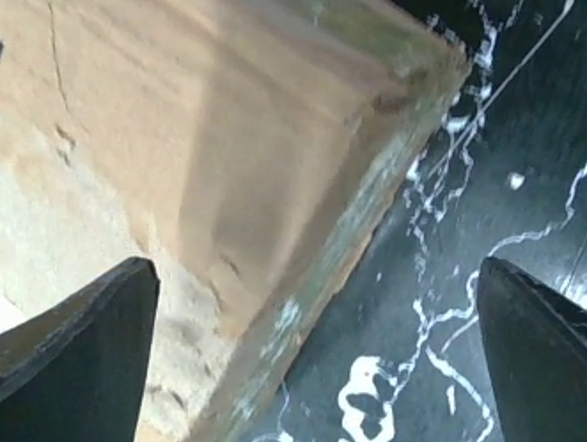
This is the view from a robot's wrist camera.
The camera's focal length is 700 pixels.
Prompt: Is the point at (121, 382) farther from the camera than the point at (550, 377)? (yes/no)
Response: Yes.

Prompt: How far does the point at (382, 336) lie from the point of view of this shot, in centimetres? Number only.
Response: 27.2

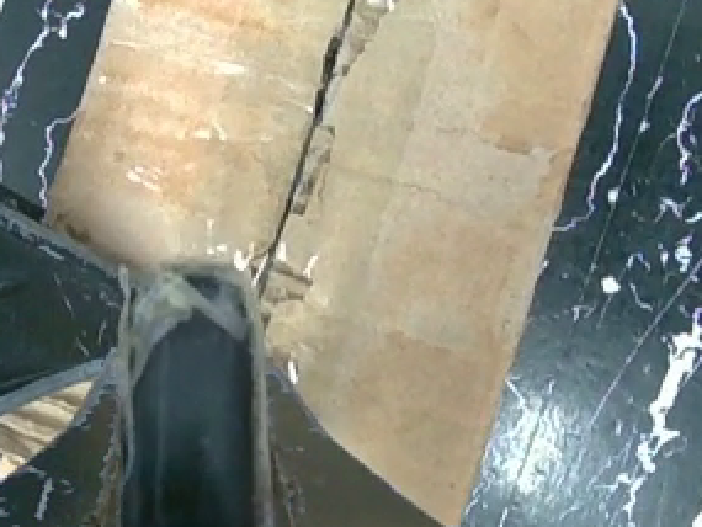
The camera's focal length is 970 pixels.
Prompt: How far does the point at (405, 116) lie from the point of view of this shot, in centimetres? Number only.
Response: 19.9

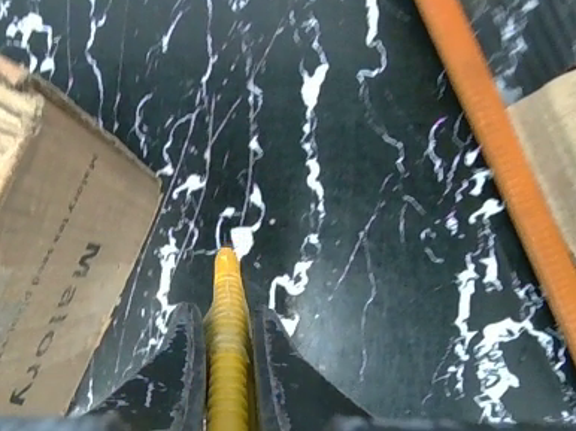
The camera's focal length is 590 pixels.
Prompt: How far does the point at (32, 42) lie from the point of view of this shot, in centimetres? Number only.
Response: 38.0

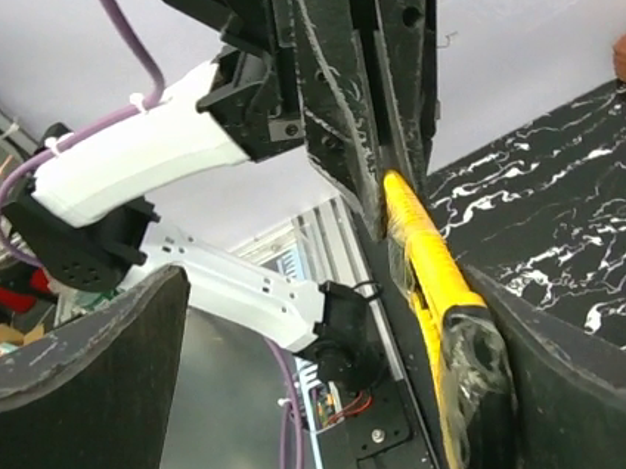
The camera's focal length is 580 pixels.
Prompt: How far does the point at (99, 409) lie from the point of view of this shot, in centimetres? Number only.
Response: 9.5

